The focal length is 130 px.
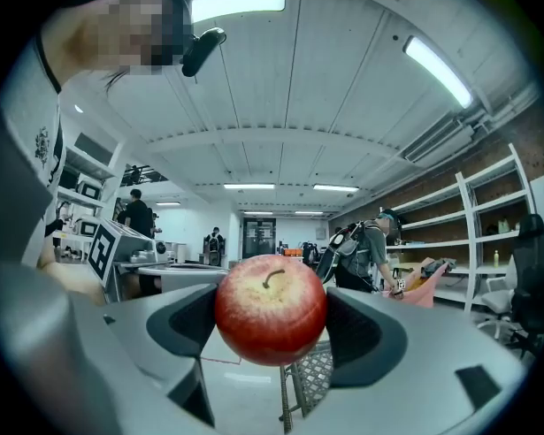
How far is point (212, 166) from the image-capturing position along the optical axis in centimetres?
267.4

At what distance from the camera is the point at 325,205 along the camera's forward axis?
4.707 m

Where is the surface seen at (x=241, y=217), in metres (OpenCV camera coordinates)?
(-1.205, -0.018, 5.266)

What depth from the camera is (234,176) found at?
308.3 centimetres

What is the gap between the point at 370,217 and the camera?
3630mm

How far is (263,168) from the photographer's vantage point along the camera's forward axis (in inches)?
109.43

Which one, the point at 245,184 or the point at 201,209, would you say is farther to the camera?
the point at 201,209

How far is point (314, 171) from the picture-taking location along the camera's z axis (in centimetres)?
285.9

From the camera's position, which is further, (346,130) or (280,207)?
(280,207)

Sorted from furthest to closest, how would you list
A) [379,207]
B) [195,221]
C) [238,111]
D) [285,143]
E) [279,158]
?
1. [195,221]
2. [379,207]
3. [279,158]
4. [285,143]
5. [238,111]

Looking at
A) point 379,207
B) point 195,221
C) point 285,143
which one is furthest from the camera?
point 195,221

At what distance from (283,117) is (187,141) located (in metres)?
1.468

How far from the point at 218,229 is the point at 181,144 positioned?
2853mm

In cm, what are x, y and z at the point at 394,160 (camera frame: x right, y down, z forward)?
(252.1, -119.0, 203.4)

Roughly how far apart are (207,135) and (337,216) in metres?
4.847

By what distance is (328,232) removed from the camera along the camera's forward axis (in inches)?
195.85

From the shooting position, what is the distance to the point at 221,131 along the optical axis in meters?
1.709

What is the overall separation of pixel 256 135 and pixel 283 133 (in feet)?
1.287

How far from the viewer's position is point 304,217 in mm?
5095

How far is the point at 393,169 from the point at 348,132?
175.5 centimetres

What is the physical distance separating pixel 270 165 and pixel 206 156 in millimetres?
1293

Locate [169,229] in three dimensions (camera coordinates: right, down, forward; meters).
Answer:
(-3.713, 0.430, 4.151)

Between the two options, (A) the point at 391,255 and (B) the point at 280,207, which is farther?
(B) the point at 280,207
